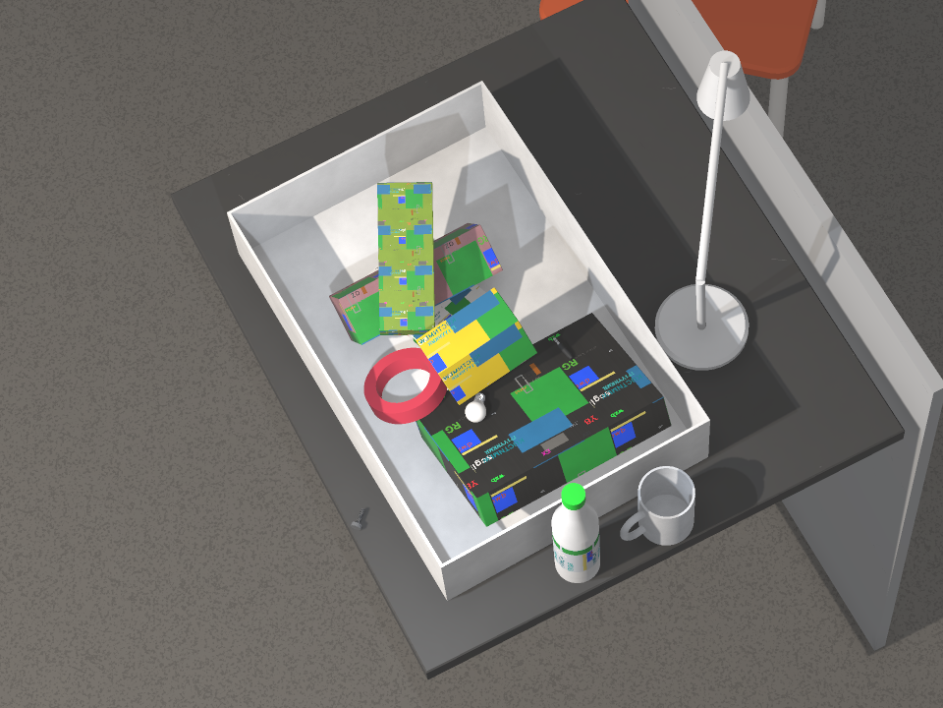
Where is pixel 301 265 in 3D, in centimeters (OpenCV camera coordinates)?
(-23.8, -12.4, 375.6)

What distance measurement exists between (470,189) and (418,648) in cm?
68.1

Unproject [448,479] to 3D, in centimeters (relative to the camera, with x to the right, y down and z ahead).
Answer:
(-3.1, 16.7, 360.3)

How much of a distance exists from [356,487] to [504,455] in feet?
0.767

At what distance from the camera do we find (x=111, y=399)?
15.355ft

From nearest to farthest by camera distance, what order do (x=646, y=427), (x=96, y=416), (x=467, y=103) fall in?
(x=646, y=427), (x=467, y=103), (x=96, y=416)

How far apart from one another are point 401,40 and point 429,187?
142.6cm

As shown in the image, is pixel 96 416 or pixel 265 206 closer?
pixel 265 206

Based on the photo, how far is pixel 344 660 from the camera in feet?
14.596

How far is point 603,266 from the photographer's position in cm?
359.7

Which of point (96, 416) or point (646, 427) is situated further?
point (96, 416)

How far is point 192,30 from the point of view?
4999 millimetres

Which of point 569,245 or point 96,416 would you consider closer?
point 569,245

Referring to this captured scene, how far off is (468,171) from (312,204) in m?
0.226

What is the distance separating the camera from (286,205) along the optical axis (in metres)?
3.723

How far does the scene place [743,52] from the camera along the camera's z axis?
4373 millimetres

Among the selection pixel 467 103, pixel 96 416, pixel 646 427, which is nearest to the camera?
pixel 646 427

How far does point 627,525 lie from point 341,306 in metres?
0.493

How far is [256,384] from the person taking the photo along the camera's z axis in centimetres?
467.6

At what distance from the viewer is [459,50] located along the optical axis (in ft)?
16.228

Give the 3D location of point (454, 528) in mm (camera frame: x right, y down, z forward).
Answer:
(-23, 231, 3572)

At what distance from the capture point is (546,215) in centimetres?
375.7

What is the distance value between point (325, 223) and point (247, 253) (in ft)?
0.495
